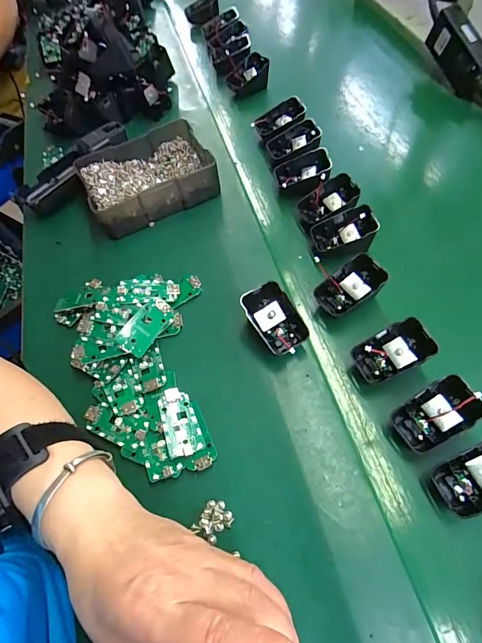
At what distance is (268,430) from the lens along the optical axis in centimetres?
32.1

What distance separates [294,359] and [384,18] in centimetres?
81.6

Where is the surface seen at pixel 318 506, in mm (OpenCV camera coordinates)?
(64, 153, 283)

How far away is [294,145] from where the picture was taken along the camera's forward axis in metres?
0.53

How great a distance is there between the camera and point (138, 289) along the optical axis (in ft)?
1.32

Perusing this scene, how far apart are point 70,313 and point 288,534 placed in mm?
323

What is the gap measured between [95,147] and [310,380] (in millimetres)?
423

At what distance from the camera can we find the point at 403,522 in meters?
0.28

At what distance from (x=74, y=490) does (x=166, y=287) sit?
0.24 metres

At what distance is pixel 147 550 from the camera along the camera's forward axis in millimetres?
187

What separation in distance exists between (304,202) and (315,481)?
326 millimetres

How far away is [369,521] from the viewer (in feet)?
0.90

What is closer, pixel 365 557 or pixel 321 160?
pixel 365 557

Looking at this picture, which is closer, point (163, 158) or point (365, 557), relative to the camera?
point (365, 557)

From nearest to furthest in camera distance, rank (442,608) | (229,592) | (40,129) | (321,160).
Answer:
(229,592) → (442,608) → (321,160) → (40,129)

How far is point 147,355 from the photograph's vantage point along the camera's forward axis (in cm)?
37.3

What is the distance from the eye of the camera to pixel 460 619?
9.42 inches

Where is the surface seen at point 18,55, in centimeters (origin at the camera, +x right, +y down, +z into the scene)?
(-49.7, -58.6, 89.0)

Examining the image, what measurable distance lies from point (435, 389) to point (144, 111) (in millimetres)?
590

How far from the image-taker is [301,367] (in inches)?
14.05

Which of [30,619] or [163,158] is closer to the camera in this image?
[30,619]

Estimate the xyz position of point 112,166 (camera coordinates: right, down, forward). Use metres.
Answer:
(-0.170, -0.202, 0.511)

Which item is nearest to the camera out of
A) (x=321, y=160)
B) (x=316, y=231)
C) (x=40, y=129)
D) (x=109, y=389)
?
(x=109, y=389)
